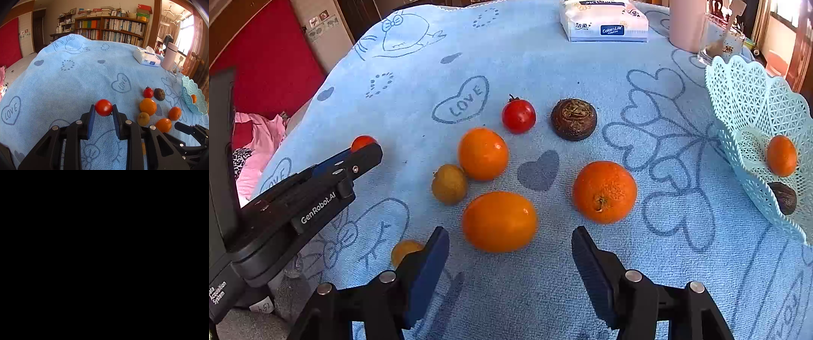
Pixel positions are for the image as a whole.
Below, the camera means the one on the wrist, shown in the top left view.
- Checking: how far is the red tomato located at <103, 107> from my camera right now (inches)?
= 4.4
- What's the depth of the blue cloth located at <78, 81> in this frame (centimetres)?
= 20.7
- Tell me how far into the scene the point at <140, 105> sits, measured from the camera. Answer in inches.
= 6.3
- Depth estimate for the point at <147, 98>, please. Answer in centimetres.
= 15.6
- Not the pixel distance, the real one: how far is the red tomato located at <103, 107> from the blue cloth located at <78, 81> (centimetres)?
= 12.5
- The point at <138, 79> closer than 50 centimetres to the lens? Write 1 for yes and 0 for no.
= 1
